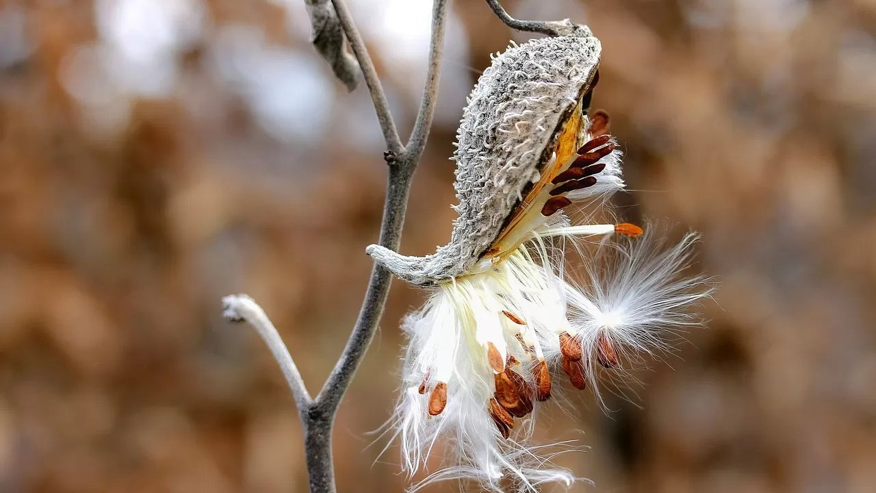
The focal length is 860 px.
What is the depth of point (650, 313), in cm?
27.3
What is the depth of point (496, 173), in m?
0.211
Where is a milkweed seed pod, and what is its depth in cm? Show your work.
Position in the image: (506, 146)
Edge pixels: (421, 285), (582, 27)
Apparent size = √((582 − 421)² + (285 − 27)²) = 304 px
Physical size ≈ 7.5 cm
Distance = focal length × physical size ÷ apparent size = 860 × 7.5 ÷ 304 = 21.2 cm
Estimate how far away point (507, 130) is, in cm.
20.8
